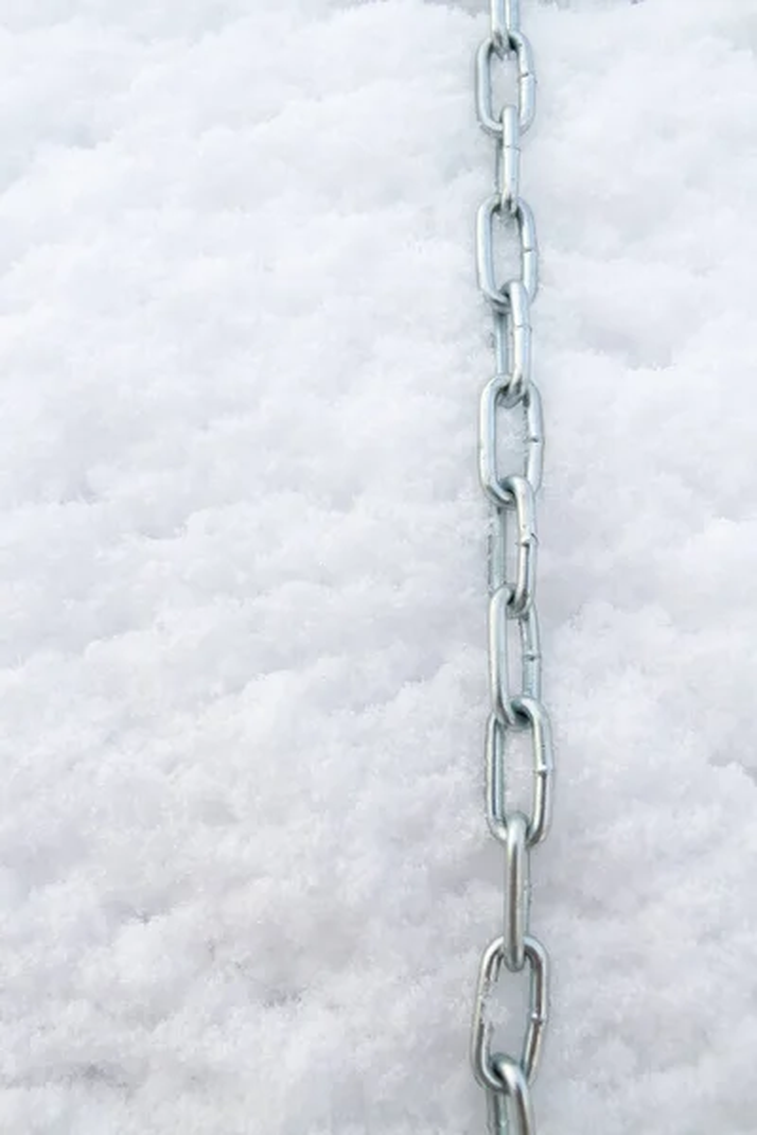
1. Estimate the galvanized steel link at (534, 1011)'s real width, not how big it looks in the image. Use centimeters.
About 1.6 centimeters, judging by the image.
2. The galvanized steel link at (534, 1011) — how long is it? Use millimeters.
It comes to about 35 millimeters.
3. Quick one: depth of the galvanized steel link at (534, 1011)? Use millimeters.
Approximately 384 millimeters.
